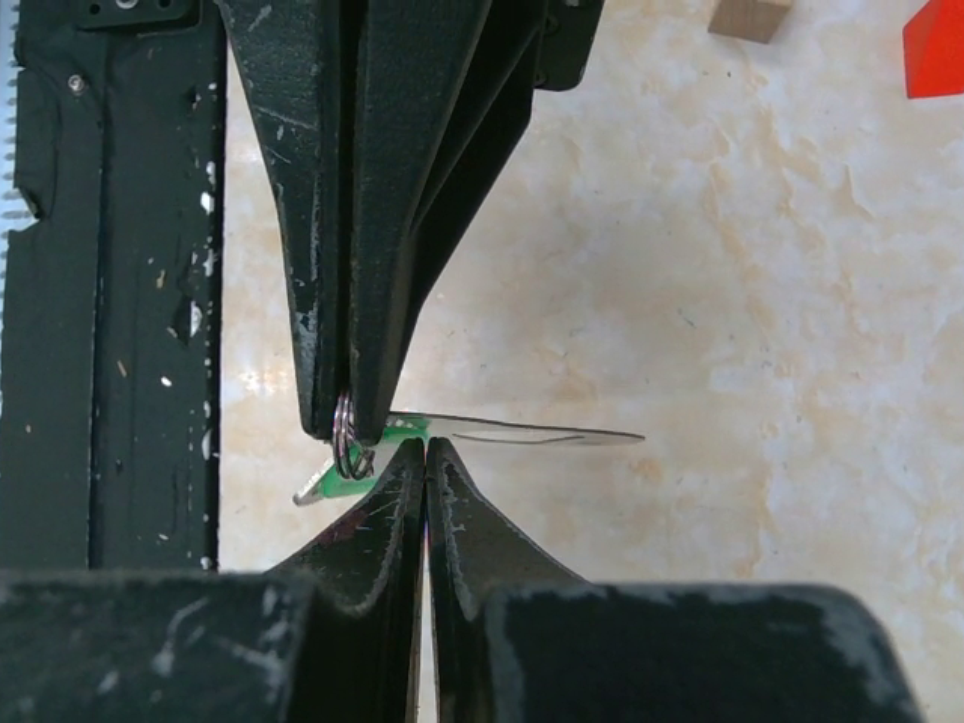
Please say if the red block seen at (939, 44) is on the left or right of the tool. right
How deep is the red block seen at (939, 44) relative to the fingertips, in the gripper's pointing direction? 21.0 cm
